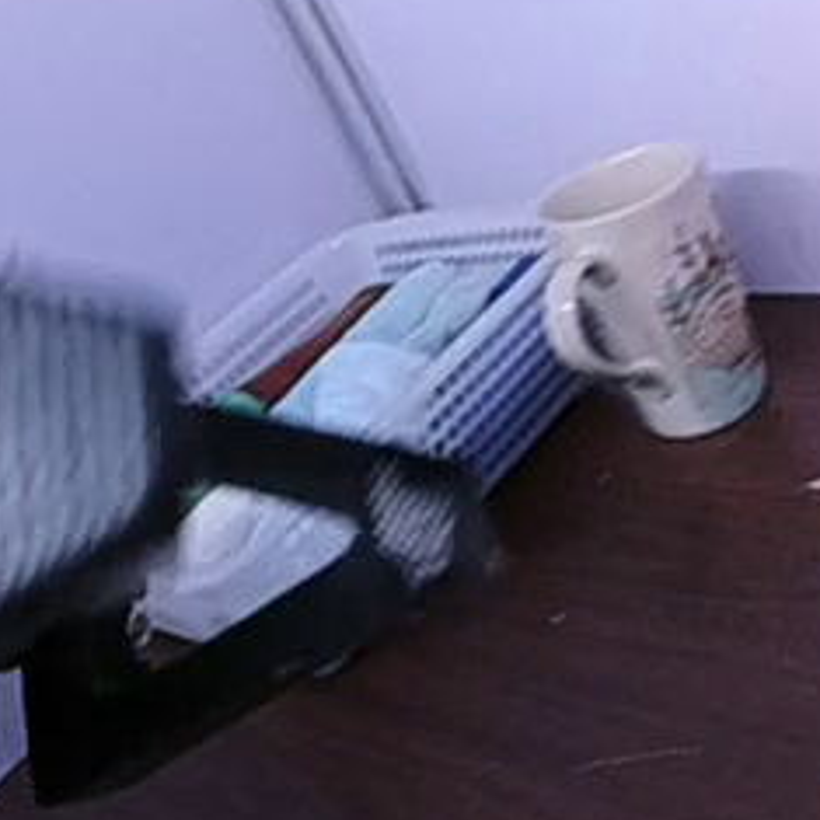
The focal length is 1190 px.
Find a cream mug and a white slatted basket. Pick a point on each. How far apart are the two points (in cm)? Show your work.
Cream mug: at (643, 308), depth ~ 57.3 cm
White slatted basket: at (490, 396), depth ~ 62.7 cm
Difference across the image ~ 8.2 cm
Depth difference = 62.7 - 57.3 = 5.4 cm
Total distance = sqrt(difference across the image**2 + depth difference**2) = sqrt(8.2**2 + 5.4**2) = 9.8 cm
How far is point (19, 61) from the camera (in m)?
0.678
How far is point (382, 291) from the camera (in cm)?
79.5
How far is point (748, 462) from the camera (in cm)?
57.9
